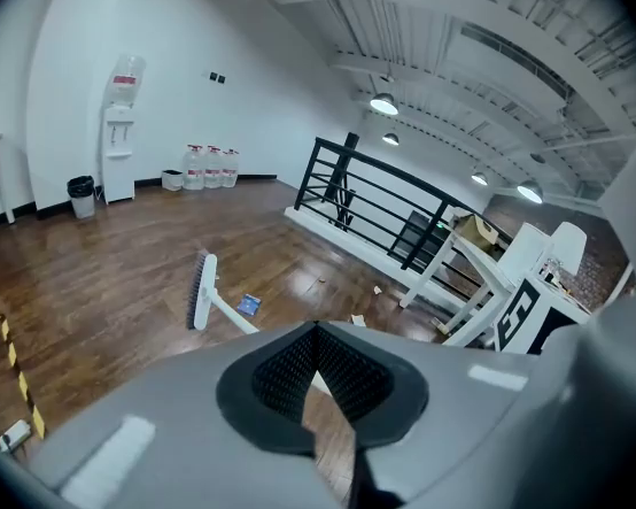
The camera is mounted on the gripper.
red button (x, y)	not in frame
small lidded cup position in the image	small lidded cup not found
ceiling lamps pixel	[384, 103]
